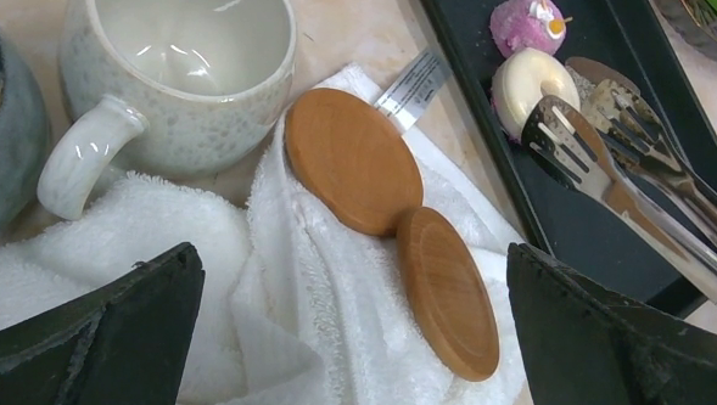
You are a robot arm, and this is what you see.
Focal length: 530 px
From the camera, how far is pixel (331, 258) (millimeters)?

207mm, roughly.

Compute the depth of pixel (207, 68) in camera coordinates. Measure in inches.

Its depth is about 10.7in.

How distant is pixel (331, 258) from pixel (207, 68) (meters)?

Estimated: 0.131m.

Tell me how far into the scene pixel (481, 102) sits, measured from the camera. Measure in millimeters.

The depth is 335mm.

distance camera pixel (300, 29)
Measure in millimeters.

It's about 316mm away.

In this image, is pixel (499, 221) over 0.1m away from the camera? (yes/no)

yes

